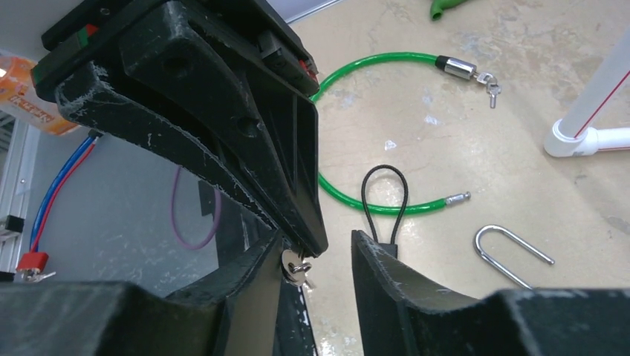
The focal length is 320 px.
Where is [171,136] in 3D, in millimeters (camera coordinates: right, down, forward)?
(-54, -17, 117)

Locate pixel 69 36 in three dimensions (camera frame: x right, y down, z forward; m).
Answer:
(-0.078, -0.046, 0.099)

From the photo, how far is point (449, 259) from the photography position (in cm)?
38.7

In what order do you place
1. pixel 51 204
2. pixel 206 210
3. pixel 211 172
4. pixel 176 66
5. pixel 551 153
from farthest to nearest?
pixel 51 204 → pixel 206 210 → pixel 551 153 → pixel 211 172 → pixel 176 66

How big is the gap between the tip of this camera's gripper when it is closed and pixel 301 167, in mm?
39

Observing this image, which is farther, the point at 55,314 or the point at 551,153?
the point at 551,153

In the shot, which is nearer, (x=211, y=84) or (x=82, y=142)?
(x=211, y=84)

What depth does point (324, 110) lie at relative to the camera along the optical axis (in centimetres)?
52.9

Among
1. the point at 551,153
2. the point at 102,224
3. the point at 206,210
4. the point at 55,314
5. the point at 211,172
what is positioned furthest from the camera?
the point at 102,224

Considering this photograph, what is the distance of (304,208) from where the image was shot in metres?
0.153

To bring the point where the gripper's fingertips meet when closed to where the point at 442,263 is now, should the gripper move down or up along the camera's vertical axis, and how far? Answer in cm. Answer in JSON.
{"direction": "down", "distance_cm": 7.2}

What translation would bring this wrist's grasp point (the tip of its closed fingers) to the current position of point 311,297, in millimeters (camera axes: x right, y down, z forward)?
(-10, 122, 268)

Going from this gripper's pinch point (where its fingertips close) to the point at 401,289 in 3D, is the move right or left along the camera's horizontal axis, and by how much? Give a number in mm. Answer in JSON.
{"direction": "right", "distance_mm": 22}

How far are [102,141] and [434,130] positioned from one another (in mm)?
625

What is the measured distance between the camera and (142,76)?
91 millimetres

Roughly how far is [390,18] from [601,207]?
428 millimetres

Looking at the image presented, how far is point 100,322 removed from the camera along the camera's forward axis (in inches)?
1.21

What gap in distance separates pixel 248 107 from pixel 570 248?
40.3cm

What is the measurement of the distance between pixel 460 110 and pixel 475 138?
5.0 cm

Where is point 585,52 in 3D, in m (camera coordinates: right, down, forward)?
(0.367, -0.181, 0.443)

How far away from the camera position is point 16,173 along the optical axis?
0.673 meters

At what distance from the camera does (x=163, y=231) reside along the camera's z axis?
1.687ft

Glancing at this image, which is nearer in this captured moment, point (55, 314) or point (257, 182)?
point (55, 314)

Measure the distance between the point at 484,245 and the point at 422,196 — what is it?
0.310 ft

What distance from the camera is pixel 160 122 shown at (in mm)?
111

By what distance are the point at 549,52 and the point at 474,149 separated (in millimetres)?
189

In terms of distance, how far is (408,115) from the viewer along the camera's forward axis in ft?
1.578
